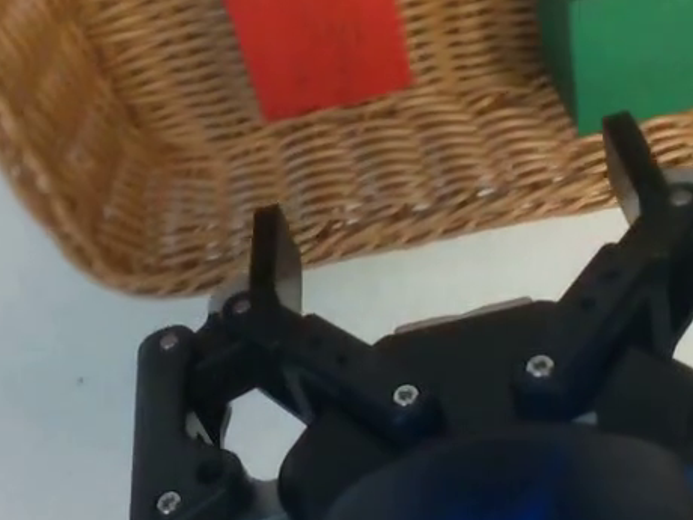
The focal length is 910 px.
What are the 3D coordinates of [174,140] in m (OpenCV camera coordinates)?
(-0.067, -0.047, 0.359)

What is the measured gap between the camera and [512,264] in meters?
0.428

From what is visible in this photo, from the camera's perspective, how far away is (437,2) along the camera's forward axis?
332 mm

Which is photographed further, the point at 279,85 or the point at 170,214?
the point at 170,214

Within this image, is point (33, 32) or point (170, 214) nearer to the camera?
point (33, 32)

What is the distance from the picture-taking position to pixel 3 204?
0.388m

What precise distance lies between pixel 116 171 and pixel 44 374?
5.93 inches

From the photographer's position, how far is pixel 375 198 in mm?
343

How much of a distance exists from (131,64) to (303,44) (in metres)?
0.087

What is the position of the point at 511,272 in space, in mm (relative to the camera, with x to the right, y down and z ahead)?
(77, 6, 430)

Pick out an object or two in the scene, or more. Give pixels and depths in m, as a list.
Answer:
- red block (311, 18): 0.275 m

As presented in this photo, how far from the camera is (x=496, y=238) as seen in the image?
41.8 centimetres

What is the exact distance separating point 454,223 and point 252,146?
0.087 metres

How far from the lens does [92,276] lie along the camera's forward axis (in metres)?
0.338

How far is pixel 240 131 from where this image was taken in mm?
359

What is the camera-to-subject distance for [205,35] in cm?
33.2

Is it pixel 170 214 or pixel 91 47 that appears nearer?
pixel 91 47

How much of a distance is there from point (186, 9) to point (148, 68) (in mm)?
27
